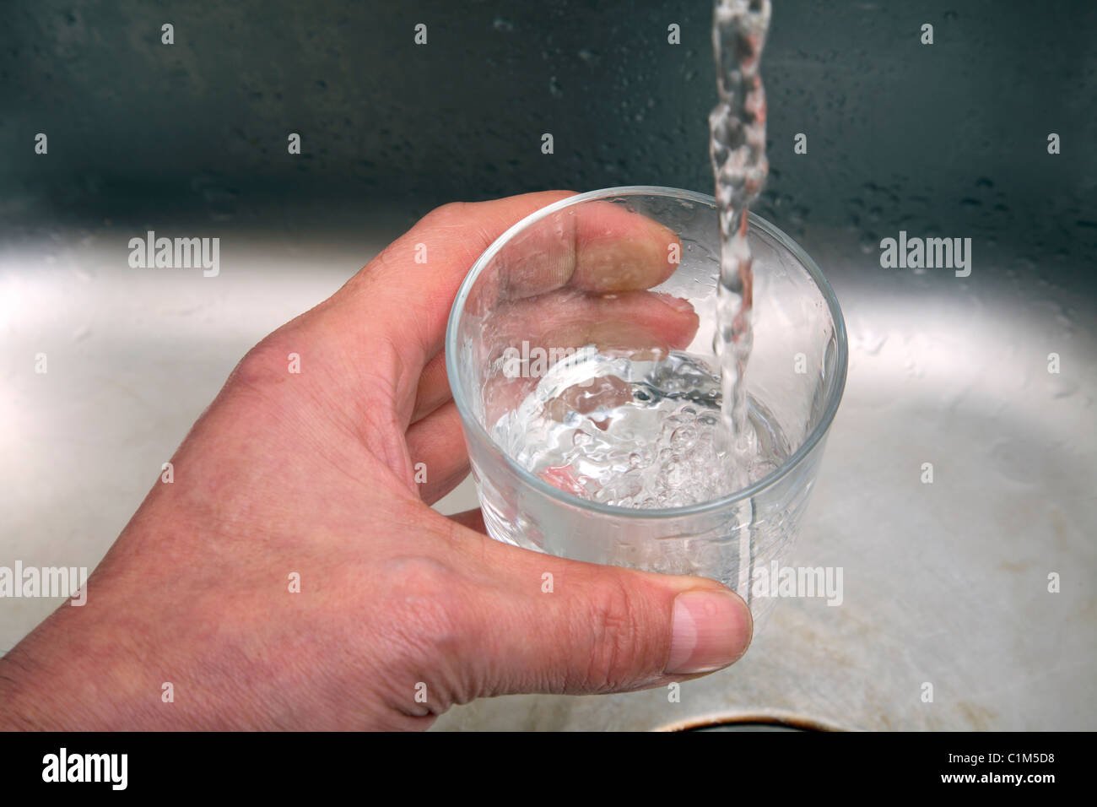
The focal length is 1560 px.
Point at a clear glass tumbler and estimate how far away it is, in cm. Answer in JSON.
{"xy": [603, 361], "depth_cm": 36.3}
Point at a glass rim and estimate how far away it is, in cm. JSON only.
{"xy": [640, 511], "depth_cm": 28.1}
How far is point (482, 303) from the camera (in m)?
0.328
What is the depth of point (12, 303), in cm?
51.1
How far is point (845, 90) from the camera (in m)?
0.450
